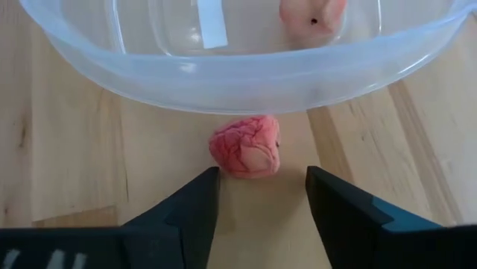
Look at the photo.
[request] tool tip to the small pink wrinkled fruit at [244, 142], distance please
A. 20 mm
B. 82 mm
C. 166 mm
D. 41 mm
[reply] A
